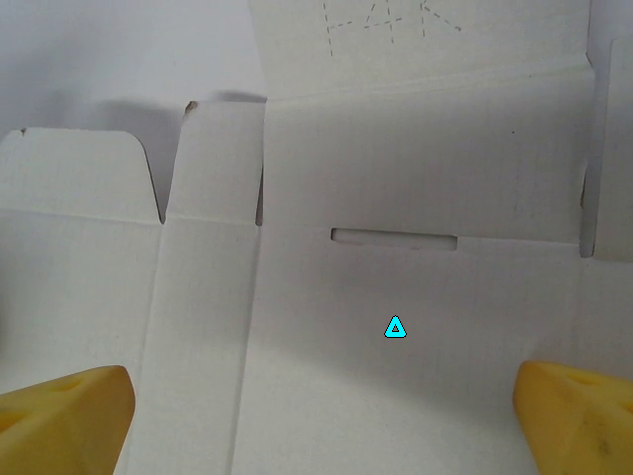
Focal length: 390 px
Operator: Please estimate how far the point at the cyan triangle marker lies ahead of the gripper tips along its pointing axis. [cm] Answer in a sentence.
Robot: Looking down the gripper's axis, the fingertips are behind the point at the cyan triangle marker by 2.0 centimetres.
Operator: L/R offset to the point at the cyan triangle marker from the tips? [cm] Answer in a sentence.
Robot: The side offset from the fingertips to the point at the cyan triangle marker works out to 2.1 centimetres to the right.
